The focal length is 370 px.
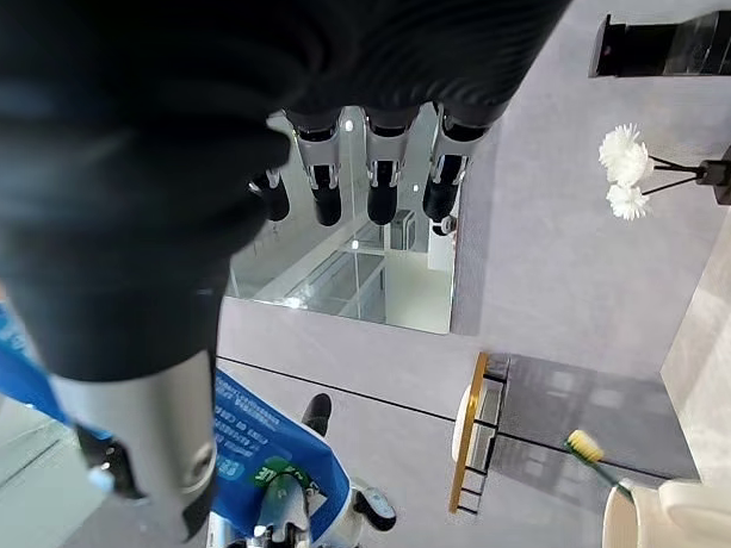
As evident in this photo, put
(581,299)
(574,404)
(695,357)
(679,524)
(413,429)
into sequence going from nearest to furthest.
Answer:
(679,524) < (695,357) < (581,299) < (574,404) < (413,429)

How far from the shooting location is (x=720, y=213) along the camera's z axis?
484 millimetres

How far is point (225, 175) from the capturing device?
63 mm

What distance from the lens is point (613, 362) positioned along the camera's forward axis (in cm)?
61.4

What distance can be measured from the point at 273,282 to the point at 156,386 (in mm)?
784

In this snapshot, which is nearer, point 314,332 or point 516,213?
point 516,213

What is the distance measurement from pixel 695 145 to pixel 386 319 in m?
0.51

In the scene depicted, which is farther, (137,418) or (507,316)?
(507,316)

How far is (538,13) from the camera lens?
7.0 cm

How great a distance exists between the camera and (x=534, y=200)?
561mm

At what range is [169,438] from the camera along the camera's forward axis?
7.4 centimetres

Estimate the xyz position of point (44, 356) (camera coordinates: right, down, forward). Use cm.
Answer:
(-5.6, 1.4, 6.2)

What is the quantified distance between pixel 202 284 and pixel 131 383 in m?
0.02

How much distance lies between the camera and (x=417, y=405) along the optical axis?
0.82 metres

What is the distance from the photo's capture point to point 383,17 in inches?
2.58

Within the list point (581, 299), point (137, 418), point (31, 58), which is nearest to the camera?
point (31, 58)

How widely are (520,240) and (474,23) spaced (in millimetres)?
568

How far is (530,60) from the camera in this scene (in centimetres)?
8.5

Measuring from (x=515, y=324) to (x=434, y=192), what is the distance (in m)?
0.55

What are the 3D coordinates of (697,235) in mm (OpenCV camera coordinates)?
(429, -49, 503)

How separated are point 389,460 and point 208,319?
1005 mm

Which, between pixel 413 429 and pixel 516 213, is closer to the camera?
pixel 516 213

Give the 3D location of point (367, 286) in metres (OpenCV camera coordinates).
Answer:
(0.006, 0.025, 0.731)
